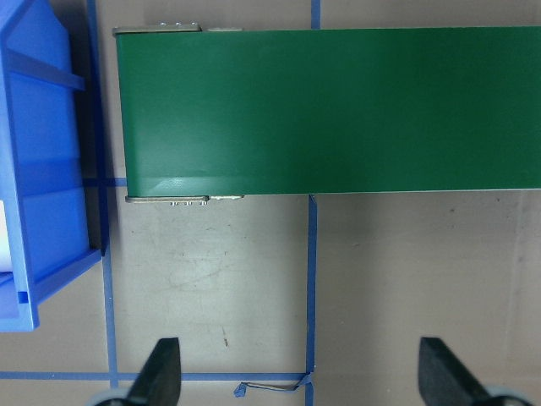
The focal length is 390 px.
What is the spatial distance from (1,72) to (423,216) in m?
0.43

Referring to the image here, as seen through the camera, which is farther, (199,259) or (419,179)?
(199,259)

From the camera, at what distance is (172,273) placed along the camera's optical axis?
462 mm

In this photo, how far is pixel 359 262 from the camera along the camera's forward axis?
461 mm

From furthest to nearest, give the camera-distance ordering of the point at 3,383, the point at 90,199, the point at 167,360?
the point at 3,383
the point at 90,199
the point at 167,360

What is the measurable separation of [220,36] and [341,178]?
0.566ft

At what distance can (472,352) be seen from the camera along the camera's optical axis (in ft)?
1.57

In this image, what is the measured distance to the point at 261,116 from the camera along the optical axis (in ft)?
1.21

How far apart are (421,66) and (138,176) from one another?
0.28m

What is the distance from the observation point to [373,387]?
48.4 centimetres

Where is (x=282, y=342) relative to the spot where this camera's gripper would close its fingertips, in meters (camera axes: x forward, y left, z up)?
(0.315, 0.000, -0.110)

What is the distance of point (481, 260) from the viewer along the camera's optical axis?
0.46 meters

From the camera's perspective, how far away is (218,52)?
36.0 cm

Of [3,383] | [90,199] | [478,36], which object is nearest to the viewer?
[478,36]

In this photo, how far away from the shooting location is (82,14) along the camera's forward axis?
41.8 centimetres

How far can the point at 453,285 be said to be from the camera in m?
0.47

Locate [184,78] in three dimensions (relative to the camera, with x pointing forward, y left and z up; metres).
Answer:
(0.363, 0.081, 0.117)

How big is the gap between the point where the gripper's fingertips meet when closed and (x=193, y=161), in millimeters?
251

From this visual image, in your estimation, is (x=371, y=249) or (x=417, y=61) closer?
(x=417, y=61)

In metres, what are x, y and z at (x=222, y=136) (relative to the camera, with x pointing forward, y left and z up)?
(0.371, 0.047, 0.064)

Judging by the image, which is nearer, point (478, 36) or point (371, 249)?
point (478, 36)

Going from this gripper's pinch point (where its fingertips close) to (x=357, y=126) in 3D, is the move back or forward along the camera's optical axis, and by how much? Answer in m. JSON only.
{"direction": "forward", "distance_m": 0.210}

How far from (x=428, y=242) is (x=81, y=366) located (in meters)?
0.44

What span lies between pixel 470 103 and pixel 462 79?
0.91 inches

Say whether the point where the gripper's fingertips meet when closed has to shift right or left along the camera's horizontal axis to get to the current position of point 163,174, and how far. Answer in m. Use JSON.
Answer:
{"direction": "left", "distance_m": 0.117}

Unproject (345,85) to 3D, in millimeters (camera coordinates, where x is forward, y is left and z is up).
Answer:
(365, -68, 111)

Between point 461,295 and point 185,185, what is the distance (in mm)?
346
